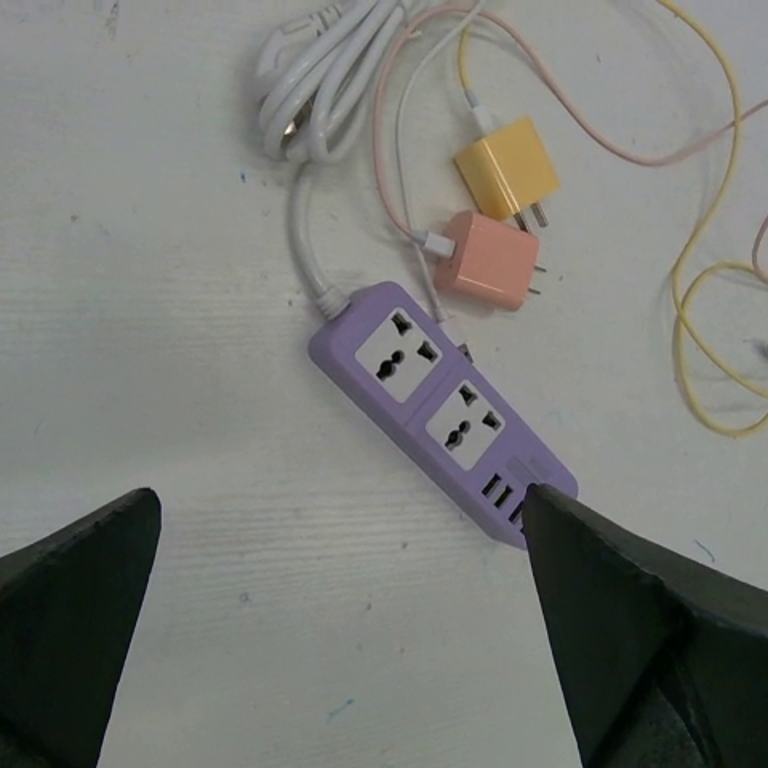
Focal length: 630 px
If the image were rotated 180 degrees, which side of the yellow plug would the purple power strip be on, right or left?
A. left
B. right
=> B.
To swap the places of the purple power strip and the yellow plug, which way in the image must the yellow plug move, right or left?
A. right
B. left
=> B.
